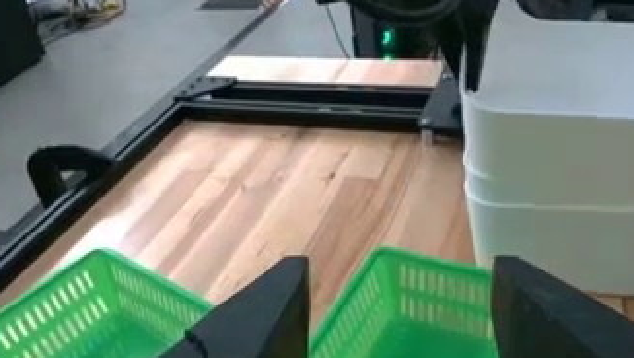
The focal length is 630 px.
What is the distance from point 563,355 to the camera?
0.247 feet

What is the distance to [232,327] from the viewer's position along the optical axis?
0.077 meters

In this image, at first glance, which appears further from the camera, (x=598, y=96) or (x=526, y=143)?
(x=598, y=96)

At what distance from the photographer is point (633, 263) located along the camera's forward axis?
41.9 centimetres

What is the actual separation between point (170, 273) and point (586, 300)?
51.4 cm

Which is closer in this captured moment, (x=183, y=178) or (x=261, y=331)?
(x=261, y=331)

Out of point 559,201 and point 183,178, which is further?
point 183,178

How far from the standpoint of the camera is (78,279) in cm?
50.3

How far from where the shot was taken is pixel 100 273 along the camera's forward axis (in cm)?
51.4

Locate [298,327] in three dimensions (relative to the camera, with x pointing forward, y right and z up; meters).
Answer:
(0.089, -0.003, -0.021)

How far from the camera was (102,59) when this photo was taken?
3.625 meters

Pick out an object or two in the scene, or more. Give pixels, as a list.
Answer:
- basket (631, 76)

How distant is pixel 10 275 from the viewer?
1.934ft

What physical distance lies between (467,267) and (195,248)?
0.271 metres

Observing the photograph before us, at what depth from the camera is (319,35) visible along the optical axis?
3.363 metres

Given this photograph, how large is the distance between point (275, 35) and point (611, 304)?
3.171m

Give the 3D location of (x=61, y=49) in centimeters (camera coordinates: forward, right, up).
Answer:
(390.0, -154.7, 78.5)

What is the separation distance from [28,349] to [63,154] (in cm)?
26.8
